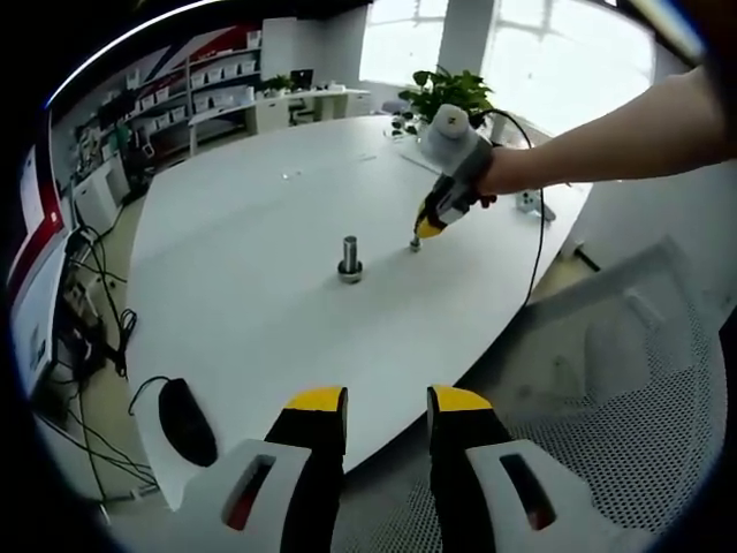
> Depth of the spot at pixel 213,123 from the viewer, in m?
Approx. 3.393 m
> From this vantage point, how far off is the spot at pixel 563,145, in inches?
Approx. 7.2 in
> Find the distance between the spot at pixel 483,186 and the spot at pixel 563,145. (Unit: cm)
Approx. 11.7 cm
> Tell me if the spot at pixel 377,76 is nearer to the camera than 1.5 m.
No
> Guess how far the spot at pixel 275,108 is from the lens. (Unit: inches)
Approx. 87.4 in
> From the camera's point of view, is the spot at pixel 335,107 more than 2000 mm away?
Yes
